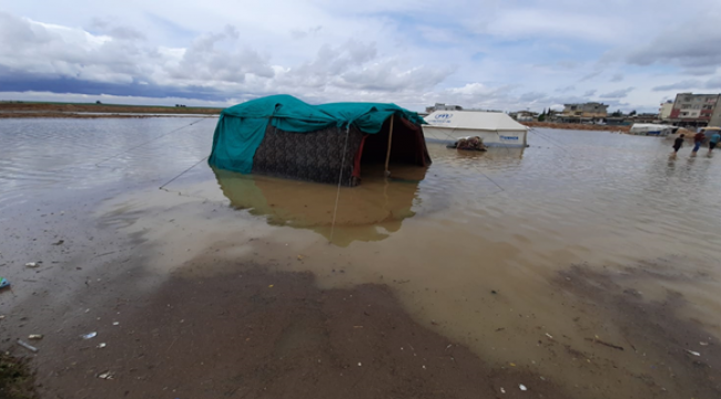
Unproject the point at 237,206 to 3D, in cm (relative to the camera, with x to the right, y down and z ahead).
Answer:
(-252, 15, 650)

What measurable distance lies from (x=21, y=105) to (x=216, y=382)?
65.9 meters

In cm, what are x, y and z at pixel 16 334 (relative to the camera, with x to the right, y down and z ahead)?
(-299, 117, 274)

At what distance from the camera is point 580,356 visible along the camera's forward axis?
9.07ft

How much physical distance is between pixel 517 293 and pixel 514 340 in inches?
35.6

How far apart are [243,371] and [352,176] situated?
6418 millimetres

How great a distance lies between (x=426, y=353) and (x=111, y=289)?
11.1 ft

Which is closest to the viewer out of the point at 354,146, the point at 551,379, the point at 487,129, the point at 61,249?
the point at 551,379

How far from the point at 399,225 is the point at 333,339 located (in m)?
3.22

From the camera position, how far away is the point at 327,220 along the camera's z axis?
5.94 metres

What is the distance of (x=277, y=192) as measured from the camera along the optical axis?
7844mm

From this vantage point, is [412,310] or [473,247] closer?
[412,310]

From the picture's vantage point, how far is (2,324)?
9.37 ft

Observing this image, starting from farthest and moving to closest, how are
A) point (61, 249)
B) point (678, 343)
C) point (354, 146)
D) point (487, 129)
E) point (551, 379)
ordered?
point (487, 129), point (354, 146), point (61, 249), point (678, 343), point (551, 379)

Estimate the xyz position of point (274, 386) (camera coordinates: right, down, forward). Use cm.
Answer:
(-64, 139, 235)

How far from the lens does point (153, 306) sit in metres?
3.21

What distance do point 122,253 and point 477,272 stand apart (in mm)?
4761

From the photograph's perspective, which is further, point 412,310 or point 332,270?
point 332,270

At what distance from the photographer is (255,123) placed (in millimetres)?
9773

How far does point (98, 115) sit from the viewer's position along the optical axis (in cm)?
3822

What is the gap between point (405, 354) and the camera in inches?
107

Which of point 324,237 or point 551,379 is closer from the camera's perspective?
point 551,379

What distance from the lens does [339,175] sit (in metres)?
8.41
